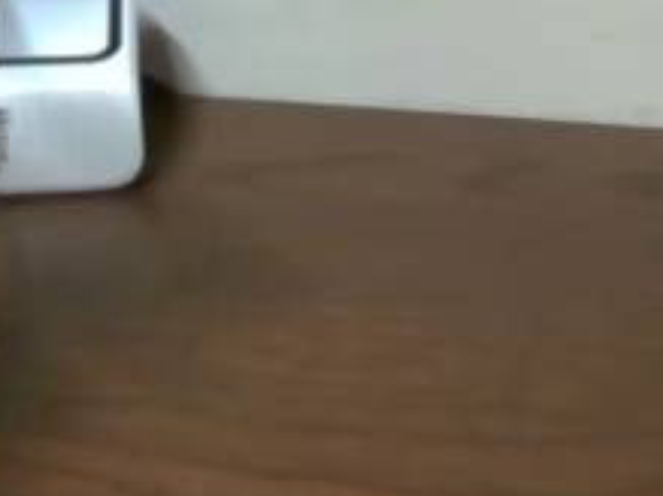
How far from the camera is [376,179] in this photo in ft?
1.748

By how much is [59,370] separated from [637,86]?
14.75 inches

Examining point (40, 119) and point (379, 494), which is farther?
point (40, 119)

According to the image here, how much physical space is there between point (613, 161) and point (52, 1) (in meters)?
0.319

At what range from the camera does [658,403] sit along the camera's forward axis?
0.367 meters

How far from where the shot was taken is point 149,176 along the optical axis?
53.4 cm

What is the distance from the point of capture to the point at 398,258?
1.512 feet

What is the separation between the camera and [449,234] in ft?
1.575

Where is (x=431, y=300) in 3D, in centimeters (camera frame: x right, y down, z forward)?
(4.5, 2.3, 43.0)

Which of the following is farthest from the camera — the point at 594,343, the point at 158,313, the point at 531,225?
the point at 531,225

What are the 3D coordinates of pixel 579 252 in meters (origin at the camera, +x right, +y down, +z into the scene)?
(0.120, 0.002, 0.464)

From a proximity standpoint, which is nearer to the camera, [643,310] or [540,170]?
[643,310]

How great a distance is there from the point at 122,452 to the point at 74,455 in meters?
0.016

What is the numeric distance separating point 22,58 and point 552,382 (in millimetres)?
308

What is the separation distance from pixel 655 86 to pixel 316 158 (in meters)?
0.211

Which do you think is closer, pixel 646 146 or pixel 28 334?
pixel 28 334

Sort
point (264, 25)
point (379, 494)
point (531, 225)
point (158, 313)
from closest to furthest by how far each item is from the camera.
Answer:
point (379, 494) → point (158, 313) → point (531, 225) → point (264, 25)

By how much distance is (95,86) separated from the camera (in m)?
0.493

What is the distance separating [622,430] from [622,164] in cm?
23.2

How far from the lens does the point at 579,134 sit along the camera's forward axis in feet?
1.898

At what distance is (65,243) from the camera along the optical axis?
1.562 feet

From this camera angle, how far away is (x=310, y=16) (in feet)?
1.953

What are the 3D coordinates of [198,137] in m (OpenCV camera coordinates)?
(-0.075, -0.064, 0.580)
